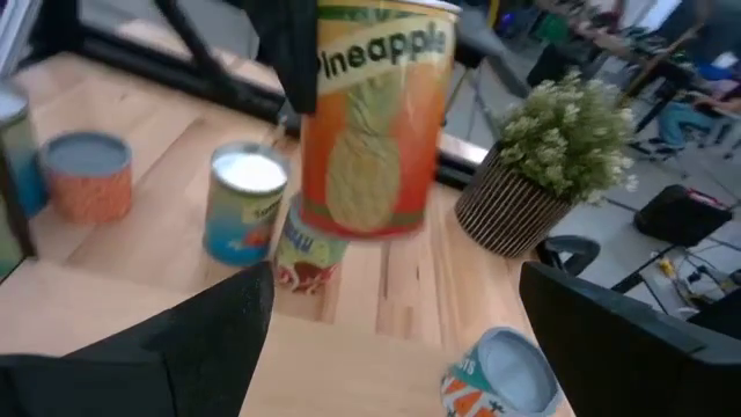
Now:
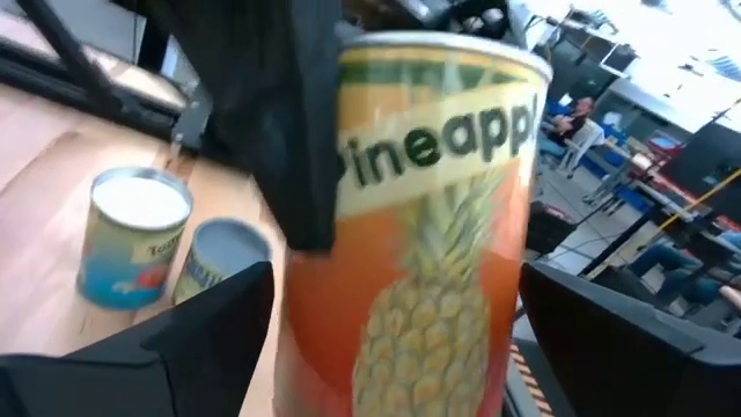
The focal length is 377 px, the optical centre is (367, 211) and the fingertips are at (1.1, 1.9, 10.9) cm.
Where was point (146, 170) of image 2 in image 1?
[253, 146]
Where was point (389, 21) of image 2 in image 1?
out of view
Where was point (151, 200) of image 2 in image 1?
[255, 170]
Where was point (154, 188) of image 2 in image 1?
[259, 160]
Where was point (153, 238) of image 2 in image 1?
[258, 202]
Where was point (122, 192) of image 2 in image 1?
[234, 163]
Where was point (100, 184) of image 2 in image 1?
[218, 157]
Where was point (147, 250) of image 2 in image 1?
[253, 213]
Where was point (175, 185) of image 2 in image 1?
[275, 158]
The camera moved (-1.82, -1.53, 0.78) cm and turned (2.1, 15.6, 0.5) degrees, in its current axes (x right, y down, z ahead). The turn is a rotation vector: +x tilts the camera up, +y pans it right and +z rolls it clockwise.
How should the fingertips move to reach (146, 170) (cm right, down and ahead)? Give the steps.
Match in image 1: (253, 146)
Lens distortion: small, but the point shifts too little to triangulate reliably
Estimated depth ≈ 29.5 cm
Right of the camera ≈ -17.5 cm
Down from the camera ≈ -3.2 cm
From the fingertips = (right, down, depth) − fingertips = (-17.5, -3.2, 29.5) − (1.1, 1.9, 10.9) = (-18.6, -5.1, 18.6) cm
Between the fingers? no
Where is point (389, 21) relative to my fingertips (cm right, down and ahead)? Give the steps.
Match in image 1: out of view, so can't triangulate
Estimated depth ≈ 15.1 cm
Right of the camera = (x − centre x) × depth ÷ focal length = (389 − 367) × 15.1 ÷ 377 = 0.9 cm
Down from the camera = (y − centre y) × depth ÷ focal length = (21 − 211) × 15.1 ÷ 377 = -7.6 cm
From the fingertips = (right, down, depth) − fingertips = (0.9, -7.6, 15.1) − (1.1, 1.9, 10.9) = (-0.2, -9.5, 4.2) cm
Between the fingers? no
